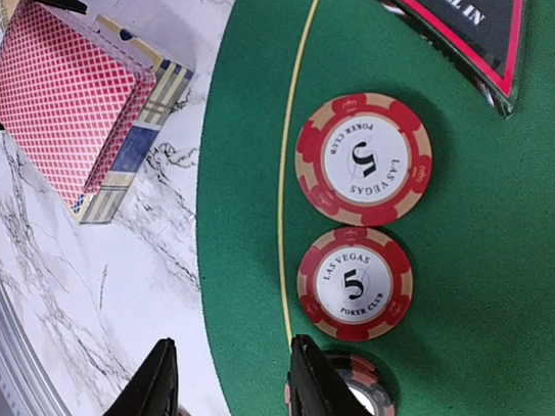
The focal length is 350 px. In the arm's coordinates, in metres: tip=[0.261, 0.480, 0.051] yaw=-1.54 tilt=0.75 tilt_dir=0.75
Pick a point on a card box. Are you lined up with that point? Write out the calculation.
Card box: at (142, 138)
Where the gripper would land if it went straight down: (282, 321)
Error right in the image: about -0.063 m
Error up in the image: about 0.074 m
Image right, in the arm's axes = (cos(yaw), sin(yaw)) = (cos(-1.54), sin(-1.54)) = (0.031, -1.000)
Image up, in the arm's axes = (-sin(yaw), cos(yaw)) = (1.000, 0.031)
Move = error right * image right + error up * image up = -0.063 * (0.031, -1.000) + 0.074 * (1.000, 0.031) = (0.072, 0.065) m
Target = tip + move = (0.261, 0.480) + (0.072, 0.065) = (0.333, 0.545) m
Length of the move = sqrt(0.072^2 + 0.065^2) = 0.097 m
Lined up (within 0.02 m)? 0.097 >= 0.02, so no
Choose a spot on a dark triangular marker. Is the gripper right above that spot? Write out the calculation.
Dark triangular marker: at (459, 5)
Where the gripper would land if it went straight down: (282, 321)
Error right in the image: about 0.070 m
Error up in the image: about 0.103 m
Image right, in the arm's axes = (cos(yaw), sin(yaw)) = (cos(-1.54), sin(-1.54)) = (0.031, -1.000)
Image up, in the arm's axes = (-sin(yaw), cos(yaw)) = (1.000, 0.031)
Move = error right * image right + error up * image up = 0.070 * (0.031, -1.000) + 0.103 * (1.000, 0.031) = (0.105, -0.067) m
Target = tip + move = (0.261, 0.480) + (0.105, -0.067) = (0.366, 0.413) m
Length of the move = sqrt(0.105^2 + (-0.067)^2) = 0.125 m
Lined up (within 0.02 m)? 0.125 >= 0.02, so no
